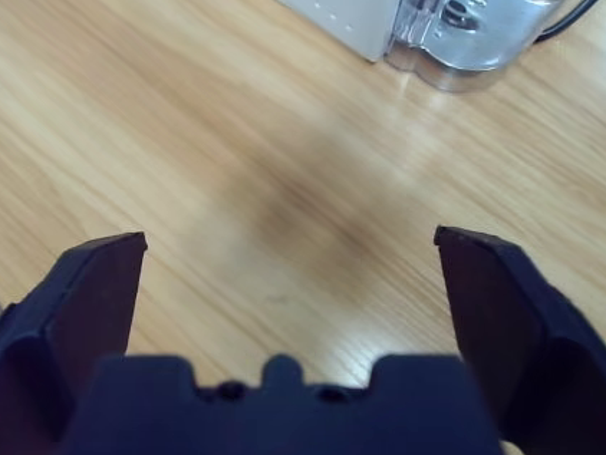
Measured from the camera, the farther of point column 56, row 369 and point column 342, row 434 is point column 56, row 369.
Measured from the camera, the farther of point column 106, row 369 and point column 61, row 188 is point column 61, row 188.
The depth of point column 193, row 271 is 257 millimetres.
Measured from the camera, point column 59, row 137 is 275 millimetres away.
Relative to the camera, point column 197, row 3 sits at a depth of 287 millimetres.
